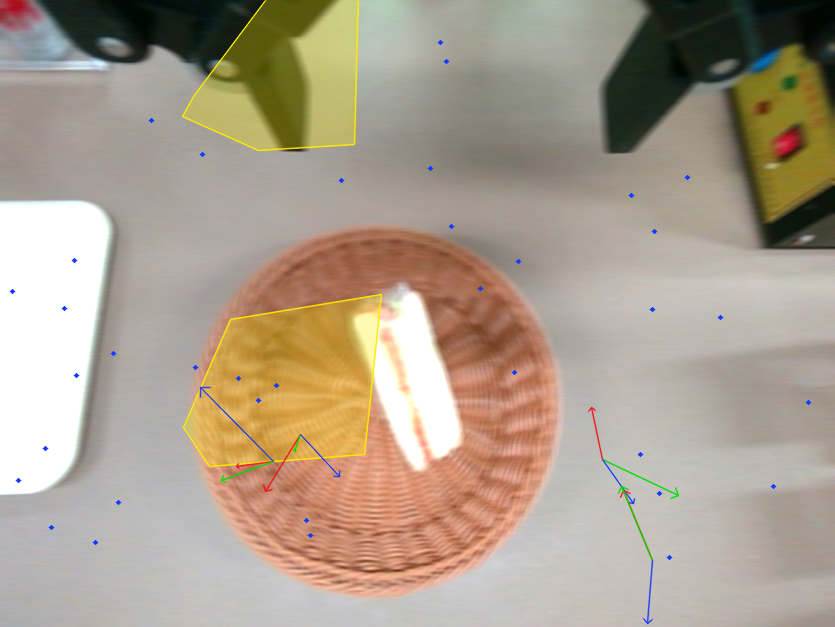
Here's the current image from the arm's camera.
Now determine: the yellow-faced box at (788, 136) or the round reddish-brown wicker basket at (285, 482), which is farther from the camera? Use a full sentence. Between the round reddish-brown wicker basket at (285, 482) and the yellow-faced box at (788, 136), the one that lies farther from the camera is the yellow-faced box.
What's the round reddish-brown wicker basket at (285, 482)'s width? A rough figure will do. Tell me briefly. The round reddish-brown wicker basket at (285, 482) measures 0.29 meters across.
